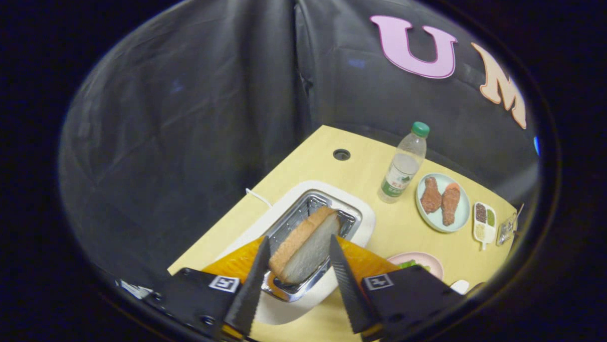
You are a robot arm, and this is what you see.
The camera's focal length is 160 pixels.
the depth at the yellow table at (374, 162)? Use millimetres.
About 480 mm.

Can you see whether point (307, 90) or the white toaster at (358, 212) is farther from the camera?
Point (307, 90).

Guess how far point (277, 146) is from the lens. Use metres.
About 0.669 m.

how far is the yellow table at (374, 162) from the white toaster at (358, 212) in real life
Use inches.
About 13.8 in.

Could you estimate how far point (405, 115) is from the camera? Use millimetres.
About 508 mm.

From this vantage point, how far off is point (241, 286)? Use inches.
About 2.3 in.

